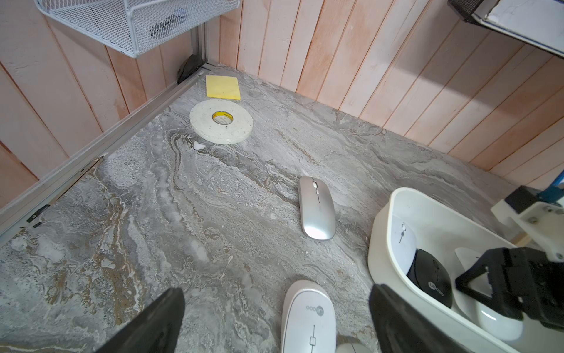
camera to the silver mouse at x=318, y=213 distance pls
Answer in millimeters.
Roughly 296 mm
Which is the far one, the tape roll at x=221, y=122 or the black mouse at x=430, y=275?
The tape roll
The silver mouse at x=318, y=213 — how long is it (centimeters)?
Roughly 9.8 cm
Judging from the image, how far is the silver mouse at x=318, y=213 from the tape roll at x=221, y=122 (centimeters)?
Roughly 25.5 cm
